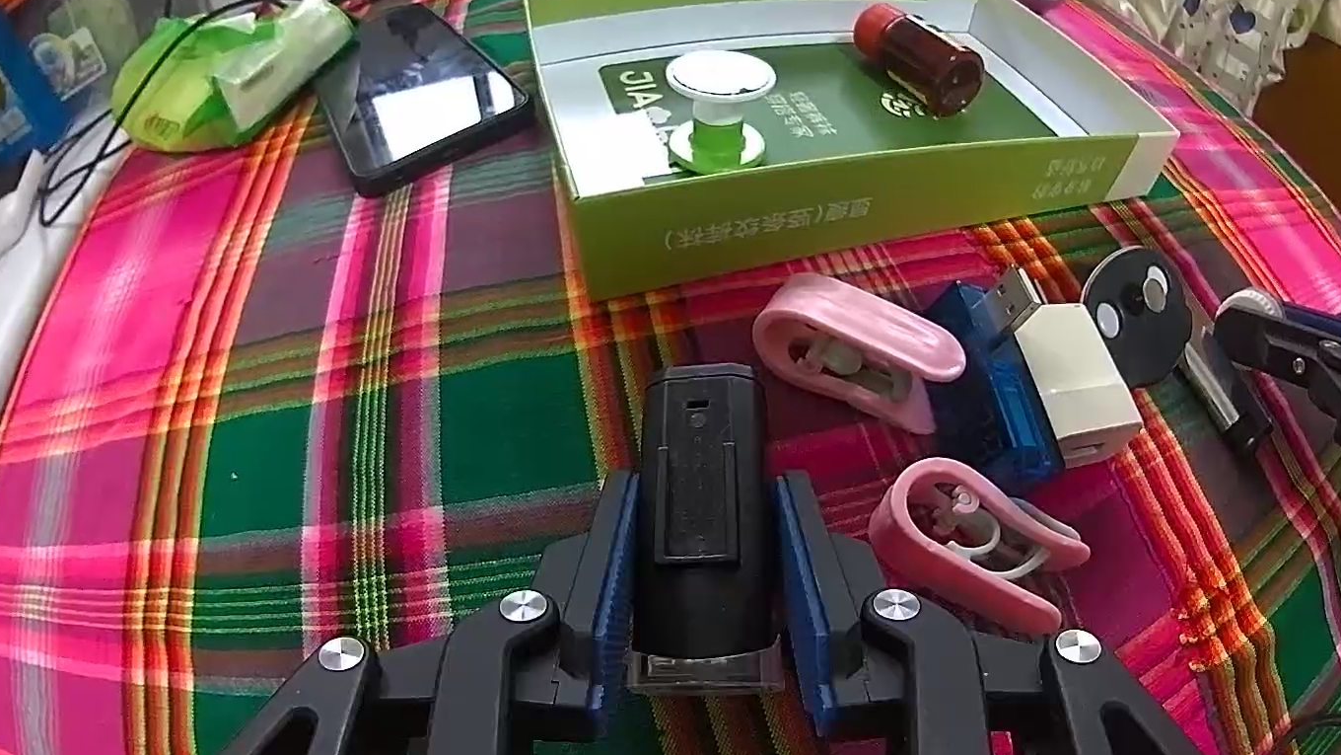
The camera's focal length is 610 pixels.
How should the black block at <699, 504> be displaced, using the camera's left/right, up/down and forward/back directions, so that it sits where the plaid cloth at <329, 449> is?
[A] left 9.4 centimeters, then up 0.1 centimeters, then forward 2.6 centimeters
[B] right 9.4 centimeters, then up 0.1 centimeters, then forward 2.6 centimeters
A
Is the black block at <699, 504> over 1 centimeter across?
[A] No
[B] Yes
B
